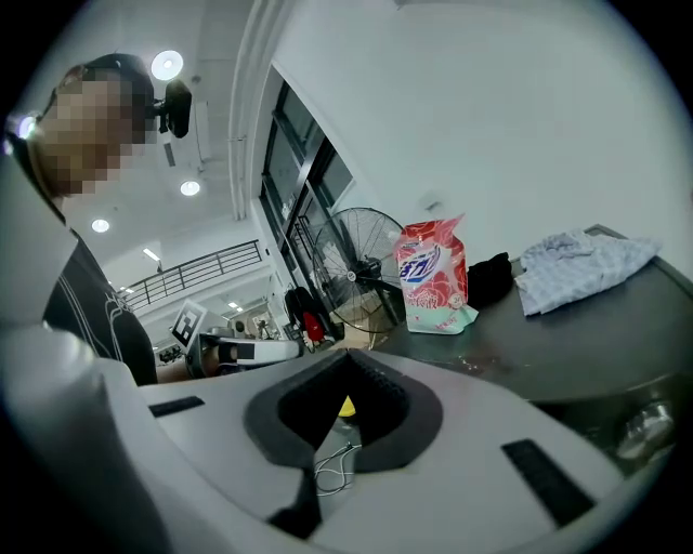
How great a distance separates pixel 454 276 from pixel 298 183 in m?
2.618

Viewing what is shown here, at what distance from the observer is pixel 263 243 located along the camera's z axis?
15.341 feet

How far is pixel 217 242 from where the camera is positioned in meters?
4.538

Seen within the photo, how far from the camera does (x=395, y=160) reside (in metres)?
0.866

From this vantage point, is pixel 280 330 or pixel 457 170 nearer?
pixel 457 170

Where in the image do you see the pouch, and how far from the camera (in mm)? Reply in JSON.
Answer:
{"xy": [434, 277], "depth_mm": 303}

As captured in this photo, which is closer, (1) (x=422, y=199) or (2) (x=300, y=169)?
(1) (x=422, y=199)

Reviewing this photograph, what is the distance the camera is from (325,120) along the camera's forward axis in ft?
3.718

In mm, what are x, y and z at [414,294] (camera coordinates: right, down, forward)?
(148, 52, 350)

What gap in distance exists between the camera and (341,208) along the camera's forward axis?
6.521 feet

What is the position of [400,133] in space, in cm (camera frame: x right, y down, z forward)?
(30.3, -80.7, 76.2)

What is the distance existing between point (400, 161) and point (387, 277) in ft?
2.313

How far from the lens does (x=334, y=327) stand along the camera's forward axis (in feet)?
11.017

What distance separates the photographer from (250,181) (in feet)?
12.427

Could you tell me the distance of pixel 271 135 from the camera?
9.167 feet

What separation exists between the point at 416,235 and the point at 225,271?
584.1 cm

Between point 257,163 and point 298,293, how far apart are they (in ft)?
11.337

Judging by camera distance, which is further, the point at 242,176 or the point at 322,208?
the point at 242,176
